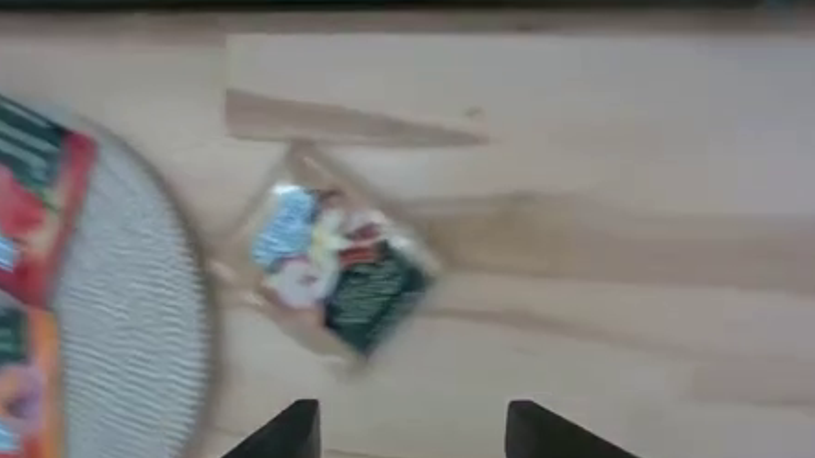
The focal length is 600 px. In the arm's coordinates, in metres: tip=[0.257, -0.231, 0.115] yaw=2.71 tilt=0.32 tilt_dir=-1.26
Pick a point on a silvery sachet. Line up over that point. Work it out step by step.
Silvery sachet: at (326, 269)
Going straight down, the gripper lands at: (457, 323)
Error right in the picture ≈ -0.052 m
Error up in the picture ≈ 0.021 m
Picture right, in the arm's axes = (cos(yaw), sin(yaw)) = (cos(2.71), sin(2.71)) = (-0.908, 0.418)
Picture up, in the arm's axes = (-sin(yaw), cos(yaw)) = (-0.418, -0.908)
Move = error right * picture right + error up * picture up = -0.052 * (-0.908, 0.418) + 0.021 * (-0.418, -0.908) = (0.038, -0.041) m
Goal = tip + move = (0.257, -0.231) + (0.038, -0.041) = (0.295, -0.272) m
Length of the move = sqrt(0.038^2 + (-0.041)^2) = 0.056 m
Lined up before the move (within 0.02 m)? 0.056 >= 0.02, so no
